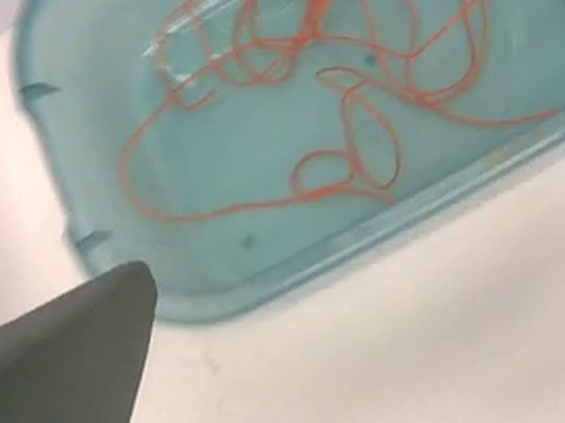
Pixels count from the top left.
(1) Find the difference in distance from the camera, the surface at [151, 81] versus the surface at [36, 405]. No need to be exact.
Solution: The gap is 17 inches.
(2) How far is the surface at [143, 151] located from the surface at [434, 133]? No need to be exact.
Solution: Around 7 inches.
(3) Let me check the distance from the surface at [495, 265] to the surface at [36, 405]. No need to be exact.
Solution: Approximately 15 inches.
(4) What's the spatial distance between the surface at [151, 81] and the surface at [170, 188]? No need to be exact.
Solution: Close to 3 inches.
